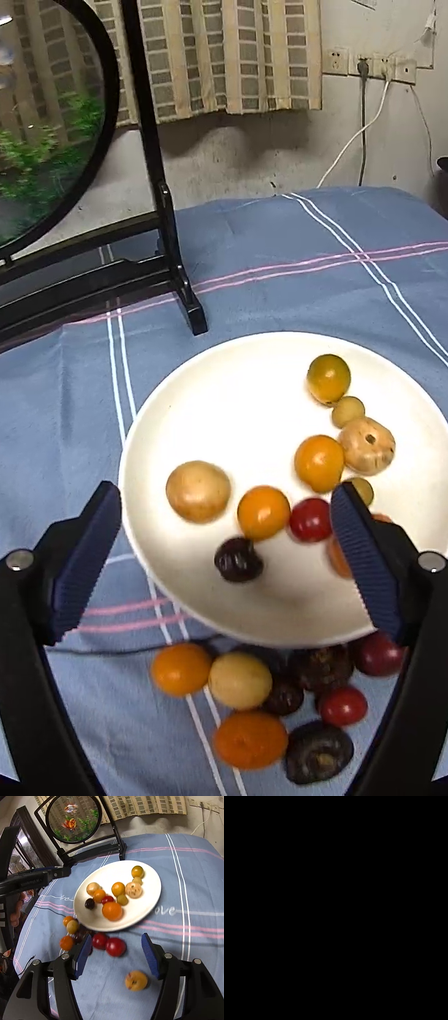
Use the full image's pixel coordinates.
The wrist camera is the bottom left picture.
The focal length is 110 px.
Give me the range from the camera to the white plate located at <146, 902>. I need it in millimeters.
248 mm
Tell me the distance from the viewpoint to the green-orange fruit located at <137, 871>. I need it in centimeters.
28.5 cm
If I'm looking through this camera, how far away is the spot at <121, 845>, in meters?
0.412 m
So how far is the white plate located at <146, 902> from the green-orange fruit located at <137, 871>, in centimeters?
10.0 cm
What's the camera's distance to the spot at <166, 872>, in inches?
10.8 in
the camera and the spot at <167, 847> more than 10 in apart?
yes
